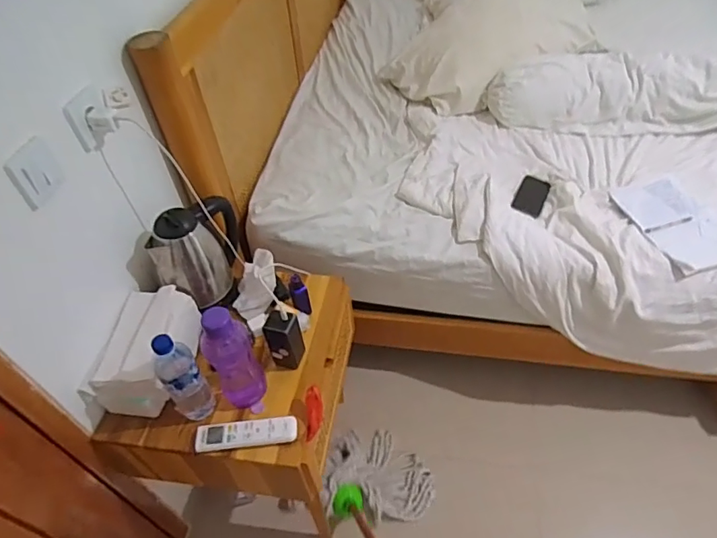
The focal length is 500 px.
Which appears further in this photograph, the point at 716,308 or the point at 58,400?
the point at 716,308

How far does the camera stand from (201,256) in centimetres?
106.7

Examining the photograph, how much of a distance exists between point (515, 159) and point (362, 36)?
97.2 centimetres

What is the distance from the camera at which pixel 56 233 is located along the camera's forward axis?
848 mm

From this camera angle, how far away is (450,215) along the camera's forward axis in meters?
1.334

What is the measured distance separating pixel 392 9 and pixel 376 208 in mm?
1304

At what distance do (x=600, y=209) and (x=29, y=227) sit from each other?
1260mm

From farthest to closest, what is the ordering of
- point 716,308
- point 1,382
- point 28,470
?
point 716,308 > point 28,470 > point 1,382

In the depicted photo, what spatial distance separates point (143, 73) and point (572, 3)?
5.540ft

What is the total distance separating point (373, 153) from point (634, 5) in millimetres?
1382

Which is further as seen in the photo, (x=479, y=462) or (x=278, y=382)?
(x=479, y=462)

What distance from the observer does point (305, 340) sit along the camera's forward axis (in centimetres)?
106.4

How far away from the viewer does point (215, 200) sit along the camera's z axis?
3.554 feet

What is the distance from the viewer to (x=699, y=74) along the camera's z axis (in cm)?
139.9

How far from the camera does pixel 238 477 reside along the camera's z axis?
1.033 metres

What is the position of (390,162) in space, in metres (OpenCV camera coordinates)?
(0.097, -0.324, 1.524)

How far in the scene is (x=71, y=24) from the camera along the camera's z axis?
81.9 centimetres

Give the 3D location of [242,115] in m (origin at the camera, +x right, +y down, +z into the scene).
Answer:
(-0.334, -0.444, 1.453)

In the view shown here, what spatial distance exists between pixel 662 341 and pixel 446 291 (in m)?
0.563

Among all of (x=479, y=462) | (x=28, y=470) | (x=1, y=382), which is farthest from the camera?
(x=479, y=462)

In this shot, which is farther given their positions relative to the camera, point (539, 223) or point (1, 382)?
point (539, 223)

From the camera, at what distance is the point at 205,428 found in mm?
941

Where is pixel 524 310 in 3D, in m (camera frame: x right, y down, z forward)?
(0.426, 0.106, 1.281)
